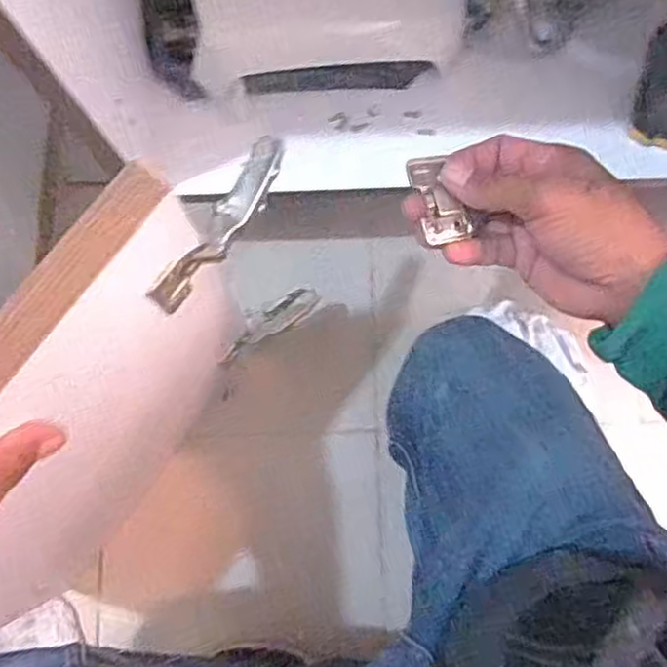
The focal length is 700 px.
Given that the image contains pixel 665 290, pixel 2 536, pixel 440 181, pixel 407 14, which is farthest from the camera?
pixel 2 536

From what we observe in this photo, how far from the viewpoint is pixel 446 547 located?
20.70 inches

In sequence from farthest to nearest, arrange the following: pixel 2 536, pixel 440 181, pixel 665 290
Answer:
pixel 2 536
pixel 440 181
pixel 665 290

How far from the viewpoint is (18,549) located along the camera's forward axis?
739 millimetres

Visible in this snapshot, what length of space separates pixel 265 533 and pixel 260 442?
0.100 m

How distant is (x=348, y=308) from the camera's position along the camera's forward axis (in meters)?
0.810

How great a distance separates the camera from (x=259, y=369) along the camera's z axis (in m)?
0.787

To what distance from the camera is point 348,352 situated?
2.623 ft

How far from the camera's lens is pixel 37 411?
0.742 m

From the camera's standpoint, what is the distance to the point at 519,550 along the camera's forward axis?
19.35 inches

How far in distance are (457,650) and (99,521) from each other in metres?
0.458

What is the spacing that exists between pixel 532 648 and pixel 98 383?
0.536m

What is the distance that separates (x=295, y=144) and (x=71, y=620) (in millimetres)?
539

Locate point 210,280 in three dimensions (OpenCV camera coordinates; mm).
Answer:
(-138, -62, 792)

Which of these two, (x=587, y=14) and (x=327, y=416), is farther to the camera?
(x=327, y=416)

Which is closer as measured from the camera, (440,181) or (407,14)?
(440,181)

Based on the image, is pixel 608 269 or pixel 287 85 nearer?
pixel 608 269

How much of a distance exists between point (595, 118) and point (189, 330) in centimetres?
48.1

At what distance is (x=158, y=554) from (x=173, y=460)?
10.1 centimetres

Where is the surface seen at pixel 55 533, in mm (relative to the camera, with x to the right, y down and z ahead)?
(-293, 209, 759)

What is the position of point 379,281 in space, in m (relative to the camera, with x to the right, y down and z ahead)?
(0.057, -0.064, 0.837)

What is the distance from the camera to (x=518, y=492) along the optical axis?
1.730 ft

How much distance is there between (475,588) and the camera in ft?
1.605
